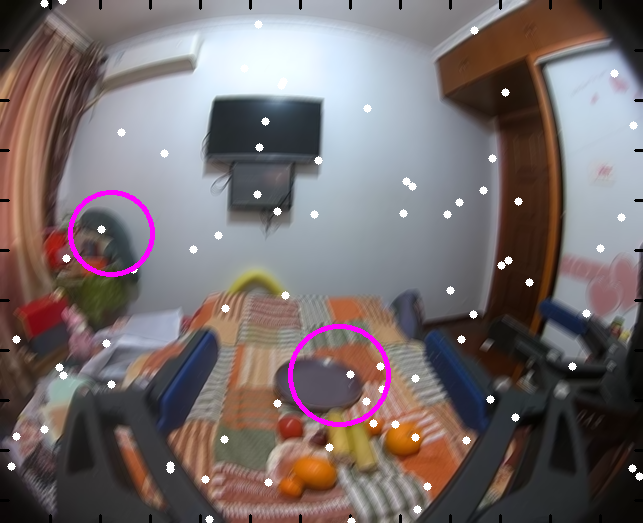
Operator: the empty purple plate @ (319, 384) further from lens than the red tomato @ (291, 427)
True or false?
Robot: true
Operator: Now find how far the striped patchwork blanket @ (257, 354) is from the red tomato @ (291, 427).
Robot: 0.30 m
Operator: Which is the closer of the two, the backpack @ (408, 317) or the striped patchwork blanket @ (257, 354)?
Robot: the striped patchwork blanket
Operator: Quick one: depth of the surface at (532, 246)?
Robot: 1.47 m
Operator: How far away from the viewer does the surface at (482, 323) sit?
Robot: 2.00 m
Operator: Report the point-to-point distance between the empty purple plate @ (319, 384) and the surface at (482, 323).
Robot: 2.20 m
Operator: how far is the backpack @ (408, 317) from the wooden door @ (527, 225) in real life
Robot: 1.31 m
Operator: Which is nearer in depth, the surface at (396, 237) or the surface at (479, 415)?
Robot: the surface at (479, 415)
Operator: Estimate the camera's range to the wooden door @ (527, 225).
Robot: 1.52 m
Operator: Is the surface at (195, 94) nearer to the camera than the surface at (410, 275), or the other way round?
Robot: the surface at (195, 94)
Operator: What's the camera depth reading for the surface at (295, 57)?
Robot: 1.34 m
